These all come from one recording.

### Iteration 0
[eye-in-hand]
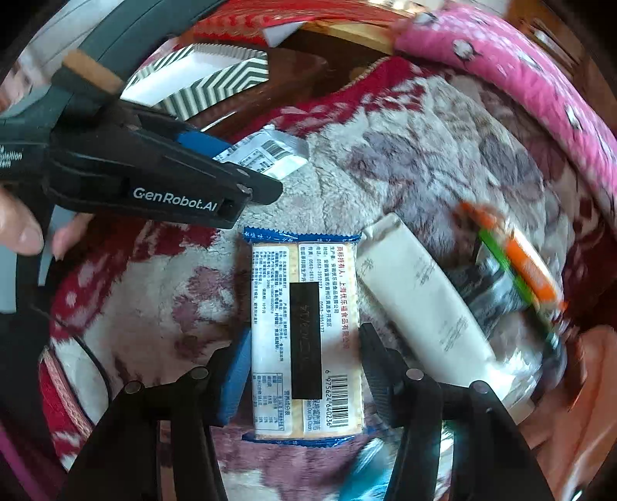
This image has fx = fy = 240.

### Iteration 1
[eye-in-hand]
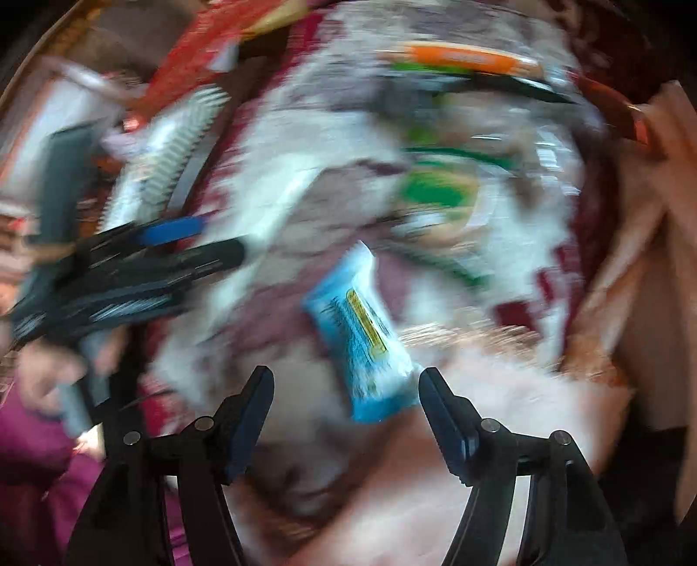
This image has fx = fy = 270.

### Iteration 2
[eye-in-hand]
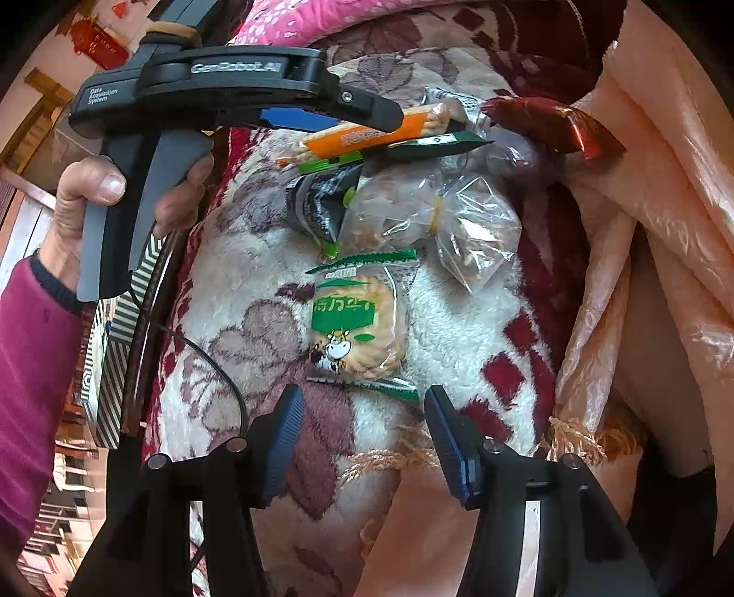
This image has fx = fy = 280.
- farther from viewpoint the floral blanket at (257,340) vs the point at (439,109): floral blanket at (257,340)
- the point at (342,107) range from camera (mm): 101
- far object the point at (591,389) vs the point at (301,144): point at (301,144)
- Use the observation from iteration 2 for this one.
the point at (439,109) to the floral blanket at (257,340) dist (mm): 195
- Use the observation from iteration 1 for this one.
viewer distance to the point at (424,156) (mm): 140
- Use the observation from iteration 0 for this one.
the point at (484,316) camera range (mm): 105
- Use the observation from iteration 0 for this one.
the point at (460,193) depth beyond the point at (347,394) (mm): 72
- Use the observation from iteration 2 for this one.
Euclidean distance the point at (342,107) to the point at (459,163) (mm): 65
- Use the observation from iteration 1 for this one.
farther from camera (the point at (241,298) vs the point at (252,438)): point at (241,298)
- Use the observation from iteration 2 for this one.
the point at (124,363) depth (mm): 262
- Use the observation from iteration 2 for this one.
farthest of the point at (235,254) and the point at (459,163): point at (235,254)
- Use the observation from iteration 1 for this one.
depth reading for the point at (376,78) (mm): 178
